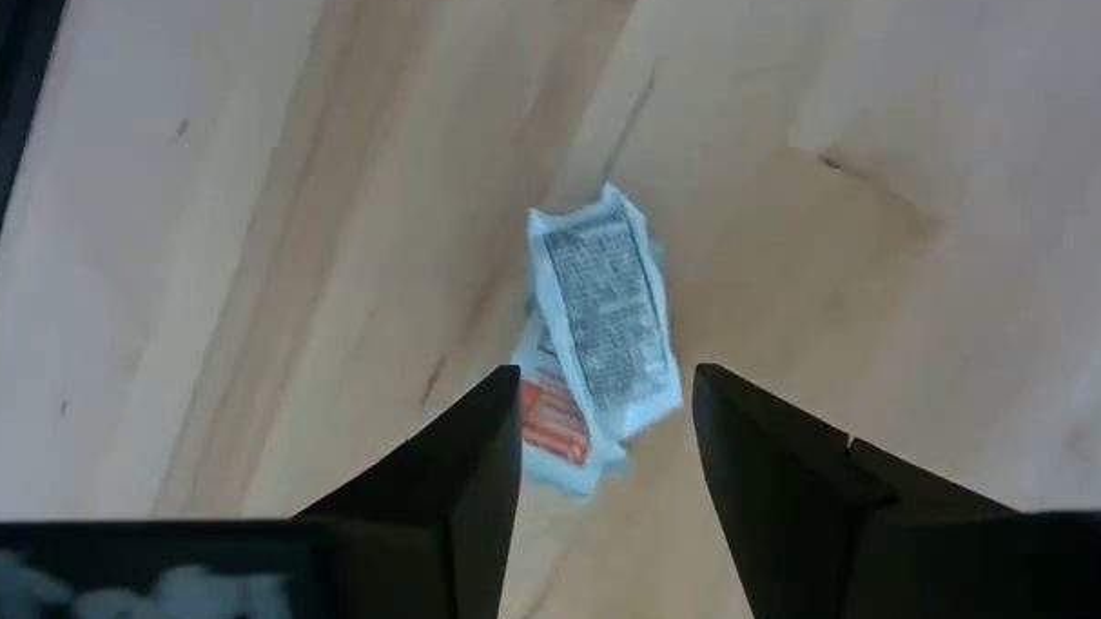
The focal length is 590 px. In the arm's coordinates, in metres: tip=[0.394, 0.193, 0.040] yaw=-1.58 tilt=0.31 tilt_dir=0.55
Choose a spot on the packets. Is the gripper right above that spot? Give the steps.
Packets: pixel (595, 343)
Where the gripper would land: (630, 363)
Error right in the picture ≈ -0.007 m
Error up in the picture ≈ 0.005 m
Picture right, in the arm's axes = (cos(yaw), sin(yaw)) = (cos(-1.58), sin(-1.58)) = (-0.009, -1.000)
Picture up, in the arm's axes = (-sin(yaw), cos(yaw)) = (1.000, -0.009)
Move = error right × picture right + error up × picture up = -0.007 × (-0.009, -1.000) + 0.005 × (1.000, -0.009) = (0.005, 0.007) m
Target = tip + move = (0.394, 0.193) + (0.005, 0.007) = (0.399, 0.200) m
Length of the move = √(0.005² + 0.007²) = 0.009 m
Lined up (within 0.02 m)? 0.009 < 0.02, so yes
